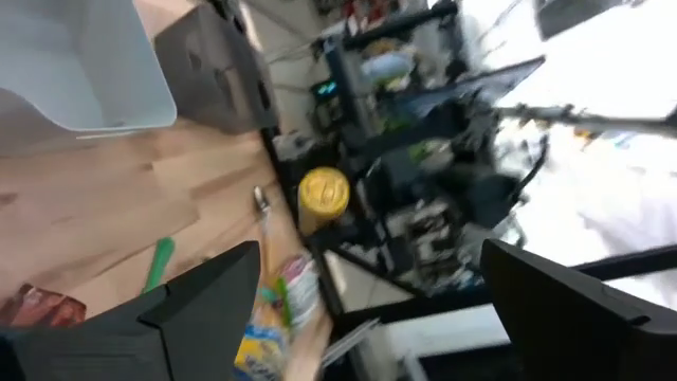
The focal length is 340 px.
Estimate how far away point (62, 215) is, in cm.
29.0
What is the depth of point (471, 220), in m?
0.357
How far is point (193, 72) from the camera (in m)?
0.455
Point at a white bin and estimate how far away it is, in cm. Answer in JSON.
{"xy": [83, 85], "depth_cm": 33.4}
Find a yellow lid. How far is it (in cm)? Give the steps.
Location: (323, 188)
Edge pixels: (299, 193), (349, 193)
Span in the image = 349 - 299 = 50 px
Physical span ~ 4.9 cm
Distance from the camera = focal length * physical span / span in the image = 340 * 4.9 / 50 = 33.3 cm
